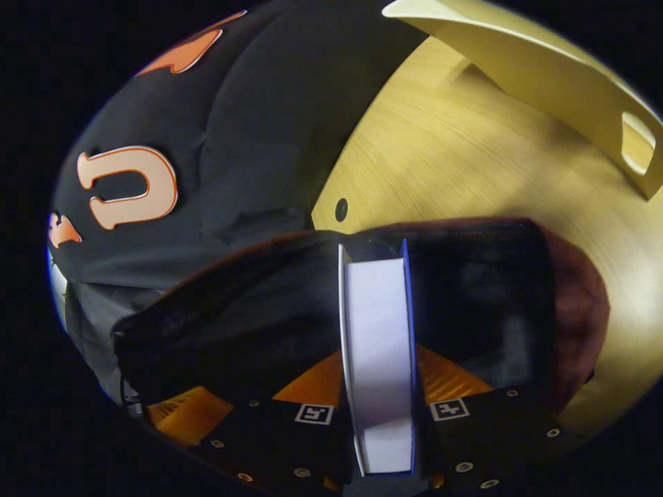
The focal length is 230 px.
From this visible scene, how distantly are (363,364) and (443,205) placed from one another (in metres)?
0.23

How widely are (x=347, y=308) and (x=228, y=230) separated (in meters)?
0.56

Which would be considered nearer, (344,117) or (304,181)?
(344,117)

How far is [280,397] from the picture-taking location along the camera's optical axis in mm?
79

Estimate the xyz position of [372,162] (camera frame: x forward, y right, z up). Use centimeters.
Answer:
(38.5, 7.2, 18.5)

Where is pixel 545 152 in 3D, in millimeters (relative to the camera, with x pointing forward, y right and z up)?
(118, 204, 116)

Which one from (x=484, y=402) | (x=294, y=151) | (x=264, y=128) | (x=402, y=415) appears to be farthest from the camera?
(x=294, y=151)

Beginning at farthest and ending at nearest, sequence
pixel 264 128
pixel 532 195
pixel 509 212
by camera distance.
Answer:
pixel 264 128, pixel 509 212, pixel 532 195

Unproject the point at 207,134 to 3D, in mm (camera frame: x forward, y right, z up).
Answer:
(305, -241, 231)

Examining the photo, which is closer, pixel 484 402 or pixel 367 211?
pixel 484 402

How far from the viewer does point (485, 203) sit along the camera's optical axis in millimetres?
194

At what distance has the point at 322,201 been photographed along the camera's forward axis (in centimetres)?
58.0

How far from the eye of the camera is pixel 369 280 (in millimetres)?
120

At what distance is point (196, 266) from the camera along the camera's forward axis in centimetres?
59.4

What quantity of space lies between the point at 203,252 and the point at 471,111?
0.74 m

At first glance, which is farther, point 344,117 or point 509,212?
point 344,117

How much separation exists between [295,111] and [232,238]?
0.43 meters

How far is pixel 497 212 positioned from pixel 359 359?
0.21 meters

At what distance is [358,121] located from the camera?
0.42m

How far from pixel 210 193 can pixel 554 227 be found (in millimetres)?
589

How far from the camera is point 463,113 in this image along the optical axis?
201mm

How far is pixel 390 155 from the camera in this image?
33.9 cm

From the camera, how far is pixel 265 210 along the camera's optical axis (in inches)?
22.08
